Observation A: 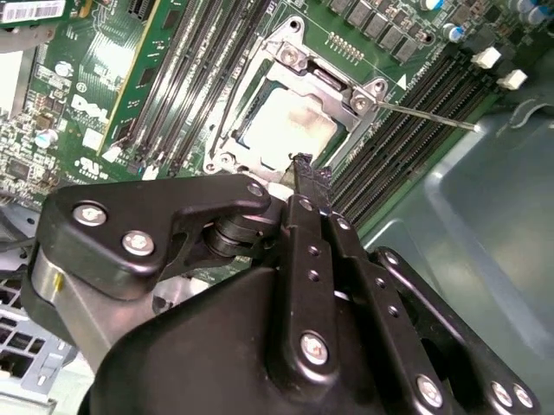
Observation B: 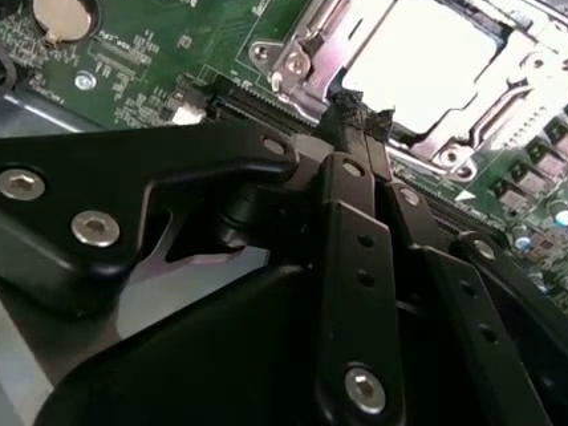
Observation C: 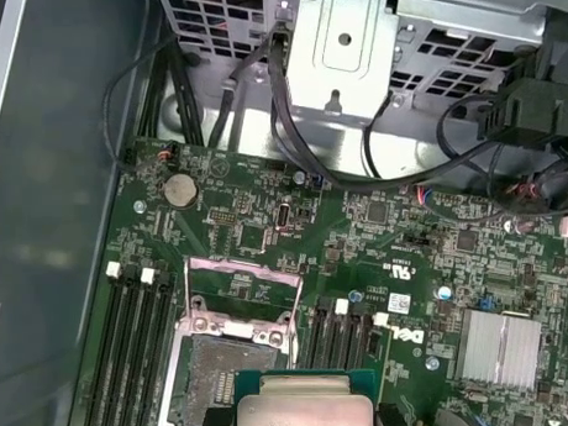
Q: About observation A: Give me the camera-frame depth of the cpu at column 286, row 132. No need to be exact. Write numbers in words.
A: Eight inches.
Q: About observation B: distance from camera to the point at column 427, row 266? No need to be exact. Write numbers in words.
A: Four inches.
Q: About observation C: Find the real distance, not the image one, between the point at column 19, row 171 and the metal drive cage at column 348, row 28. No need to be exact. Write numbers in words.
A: Six inches.
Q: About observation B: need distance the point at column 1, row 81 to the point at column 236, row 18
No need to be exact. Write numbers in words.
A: Four inches.
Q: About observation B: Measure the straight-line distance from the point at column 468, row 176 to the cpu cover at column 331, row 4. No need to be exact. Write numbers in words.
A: Four inches.
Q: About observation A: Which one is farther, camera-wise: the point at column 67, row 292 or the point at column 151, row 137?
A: The point at column 151, row 137.
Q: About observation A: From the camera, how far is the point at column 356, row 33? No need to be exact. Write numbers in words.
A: Seven inches.
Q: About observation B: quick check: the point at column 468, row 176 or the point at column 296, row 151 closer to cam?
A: The point at column 296, row 151.
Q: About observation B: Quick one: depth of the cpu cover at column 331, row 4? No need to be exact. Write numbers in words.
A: Seven inches.
